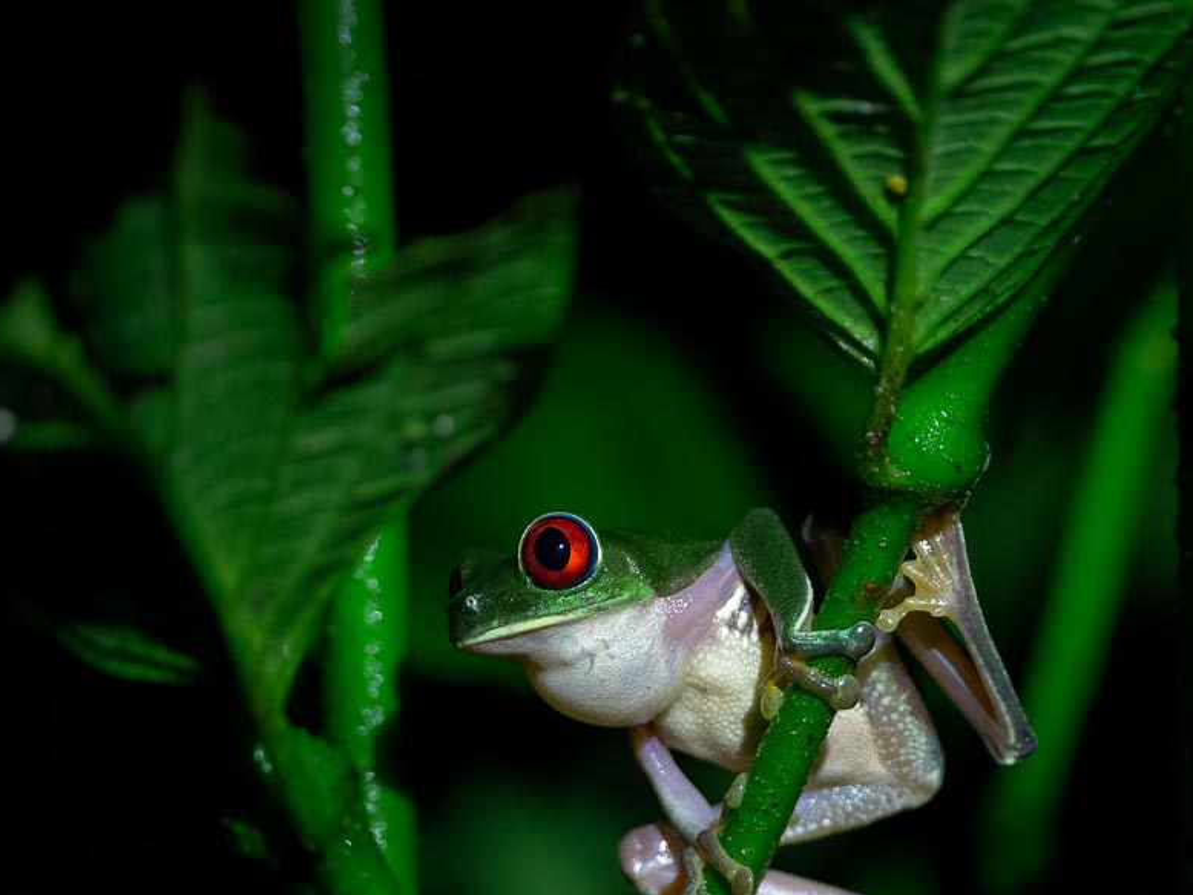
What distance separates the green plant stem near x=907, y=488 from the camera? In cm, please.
Around 22.8 cm.
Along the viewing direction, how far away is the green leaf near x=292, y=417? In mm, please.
Its depth is about 204 mm.
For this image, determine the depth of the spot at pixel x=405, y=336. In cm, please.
I'd estimate 20.0 cm.
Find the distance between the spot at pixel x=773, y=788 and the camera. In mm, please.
Approximately 232 mm.
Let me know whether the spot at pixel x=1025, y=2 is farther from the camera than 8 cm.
yes
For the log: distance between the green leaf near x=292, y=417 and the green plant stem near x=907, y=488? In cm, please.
My estimate is 6.1 cm.
